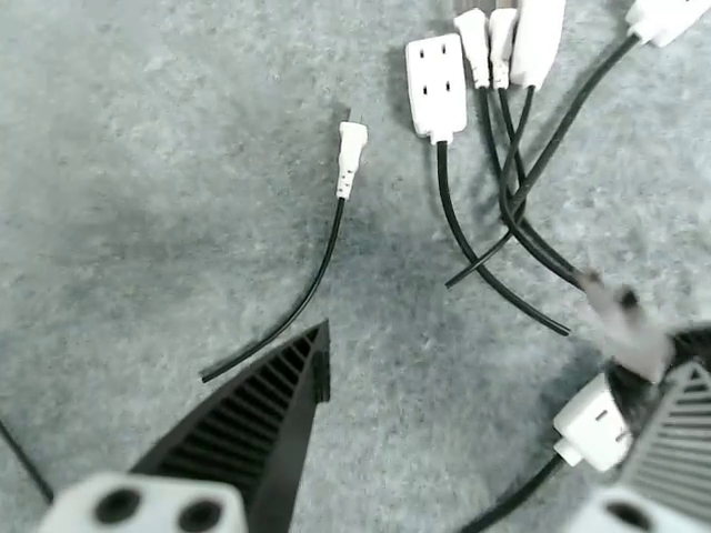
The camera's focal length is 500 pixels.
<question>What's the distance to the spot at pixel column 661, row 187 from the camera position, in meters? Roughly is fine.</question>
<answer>Approximately 0.26 m.</answer>
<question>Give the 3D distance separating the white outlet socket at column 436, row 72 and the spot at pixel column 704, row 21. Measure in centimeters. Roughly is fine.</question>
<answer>~15 cm</answer>
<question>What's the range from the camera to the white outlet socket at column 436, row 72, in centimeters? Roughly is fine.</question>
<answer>Roughly 26 cm.</answer>
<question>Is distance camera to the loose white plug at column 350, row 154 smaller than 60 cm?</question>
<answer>Yes.</answer>
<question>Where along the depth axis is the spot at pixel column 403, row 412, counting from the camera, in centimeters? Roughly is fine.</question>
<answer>The depth is 25 cm.</answer>
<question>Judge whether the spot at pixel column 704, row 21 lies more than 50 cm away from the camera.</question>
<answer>No.</answer>
